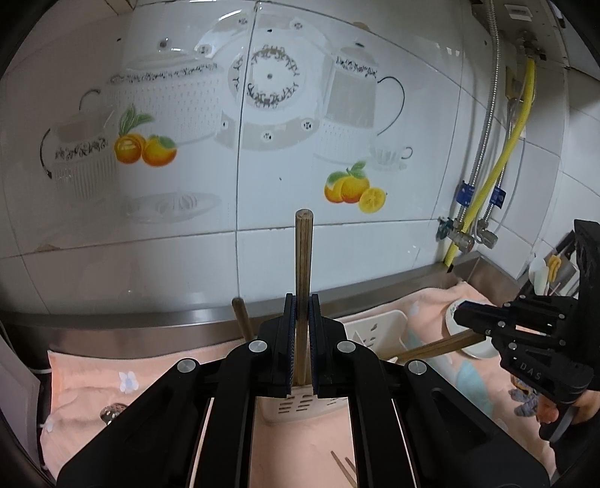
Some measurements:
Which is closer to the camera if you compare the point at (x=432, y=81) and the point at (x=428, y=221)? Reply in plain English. Between the point at (x=432, y=81) and the point at (x=428, y=221), the one more in the foreground is the point at (x=432, y=81).
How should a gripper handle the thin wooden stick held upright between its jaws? It should hold the stick firmly enough to stop it slipping, but gently enough not to snap it.
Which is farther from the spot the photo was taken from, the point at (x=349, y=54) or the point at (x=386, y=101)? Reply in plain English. For the point at (x=349, y=54) versus the point at (x=386, y=101), the deeper object is the point at (x=386, y=101).
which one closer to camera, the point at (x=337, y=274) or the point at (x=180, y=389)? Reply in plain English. From the camera's viewpoint, the closer of the point at (x=337, y=274) and the point at (x=180, y=389) is the point at (x=180, y=389).
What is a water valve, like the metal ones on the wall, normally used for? It is normally used to turn the flow of water on or off.
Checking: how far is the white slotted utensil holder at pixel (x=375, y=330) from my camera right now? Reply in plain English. The distance between the lens and the white slotted utensil holder at pixel (x=375, y=330) is 28.5 cm.
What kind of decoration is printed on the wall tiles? The tiles are decorated with pictures of kitchenware and citrus-like fruit.
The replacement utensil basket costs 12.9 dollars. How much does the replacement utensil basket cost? The replacement utensil basket costs 12.9 dollars.
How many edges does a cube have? Twelve edges
